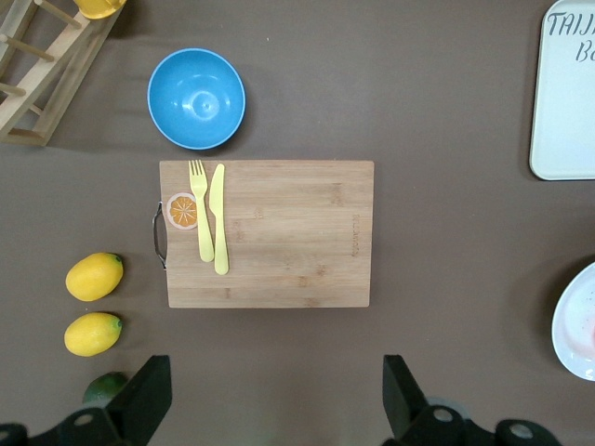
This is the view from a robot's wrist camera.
Question: Distance of the bamboo cutting board near (x=280, y=233) from the lens? Answer in millimetres.
Answer: 567

Question: I'd like the distance from the camera to pixel (x=425, y=343). Answer in millimetres.
Answer: 617

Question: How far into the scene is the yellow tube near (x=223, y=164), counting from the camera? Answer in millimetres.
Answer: Not in this picture.

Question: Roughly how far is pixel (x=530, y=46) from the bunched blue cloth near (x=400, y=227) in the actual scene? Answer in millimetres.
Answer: Can't see any bunched blue cloth.

